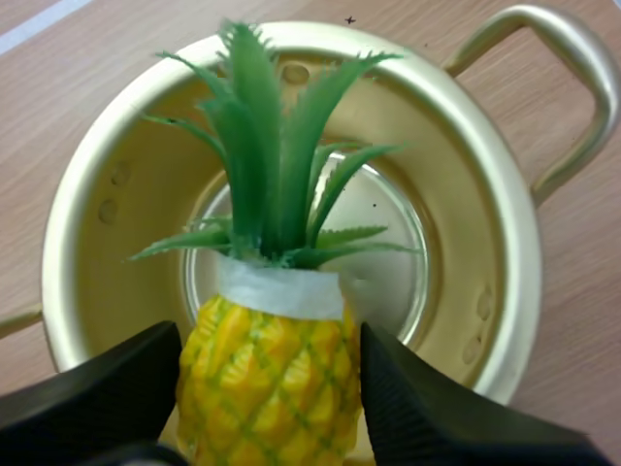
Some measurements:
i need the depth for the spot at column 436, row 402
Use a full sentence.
The camera is separated from the spot at column 436, row 402 by 6.8 cm.
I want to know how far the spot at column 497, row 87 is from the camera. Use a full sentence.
Seen from the camera, the spot at column 497, row 87 lies at a depth of 18.5 cm.
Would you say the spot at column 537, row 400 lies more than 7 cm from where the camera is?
yes
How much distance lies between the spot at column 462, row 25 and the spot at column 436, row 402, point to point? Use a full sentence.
Measured point to point, the spot at column 462, row 25 and the spot at column 436, row 402 are 19.3 cm apart.
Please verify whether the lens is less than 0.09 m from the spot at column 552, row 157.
no
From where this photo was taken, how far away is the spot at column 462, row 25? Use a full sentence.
In this image, the depth of the spot at column 462, row 25 is roughly 19.1 cm.
